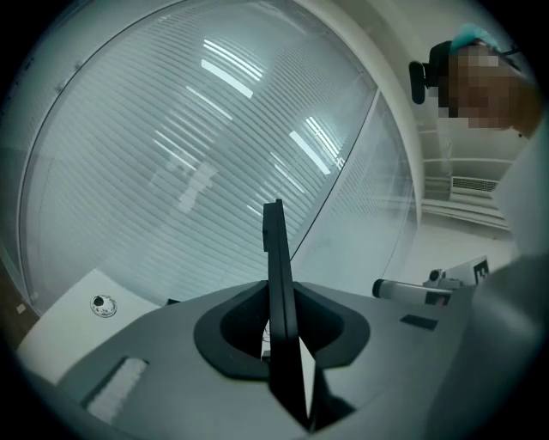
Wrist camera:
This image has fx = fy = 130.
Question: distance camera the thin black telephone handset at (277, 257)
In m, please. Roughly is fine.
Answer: about 0.10m

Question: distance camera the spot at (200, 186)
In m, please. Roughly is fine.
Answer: about 0.29m

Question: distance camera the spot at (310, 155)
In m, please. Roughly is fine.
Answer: about 0.42m

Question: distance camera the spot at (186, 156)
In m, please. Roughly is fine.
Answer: about 0.26m

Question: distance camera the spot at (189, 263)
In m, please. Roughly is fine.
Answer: about 0.31m

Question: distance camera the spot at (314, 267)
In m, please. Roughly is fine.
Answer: about 0.50m

